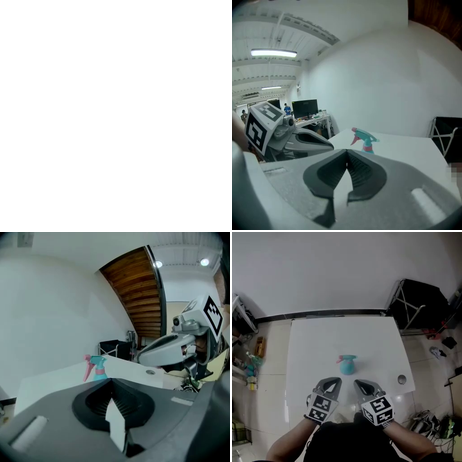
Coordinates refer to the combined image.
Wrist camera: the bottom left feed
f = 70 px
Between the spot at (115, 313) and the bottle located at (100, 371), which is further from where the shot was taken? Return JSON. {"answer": "spot at (115, 313)"}
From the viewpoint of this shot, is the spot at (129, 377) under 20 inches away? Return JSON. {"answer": true}
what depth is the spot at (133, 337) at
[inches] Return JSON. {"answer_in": 104.5}
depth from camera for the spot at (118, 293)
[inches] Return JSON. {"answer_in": 69.6}
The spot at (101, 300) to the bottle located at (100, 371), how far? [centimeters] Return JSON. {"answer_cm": 170.5}
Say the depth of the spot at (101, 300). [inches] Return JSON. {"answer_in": 54.9}
